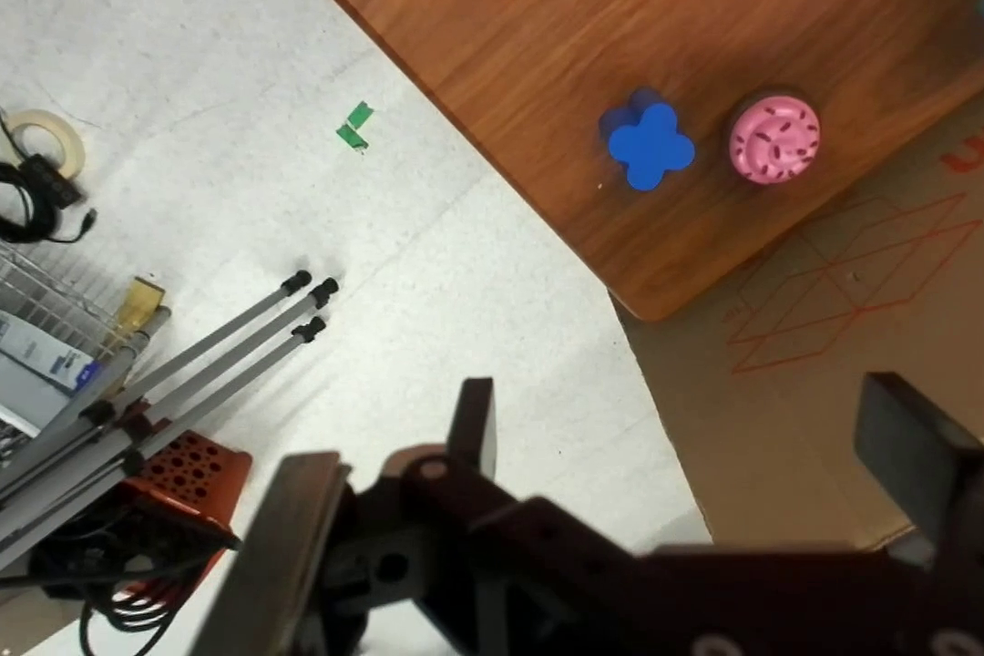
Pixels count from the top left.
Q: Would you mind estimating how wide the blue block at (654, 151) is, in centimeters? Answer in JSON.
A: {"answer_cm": 3.5}
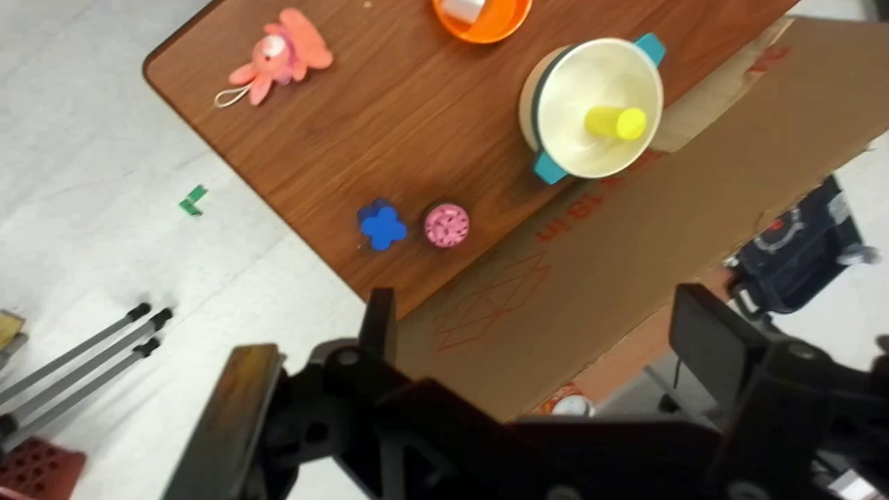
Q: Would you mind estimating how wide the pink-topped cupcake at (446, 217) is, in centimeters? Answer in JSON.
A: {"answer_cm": 4.3}
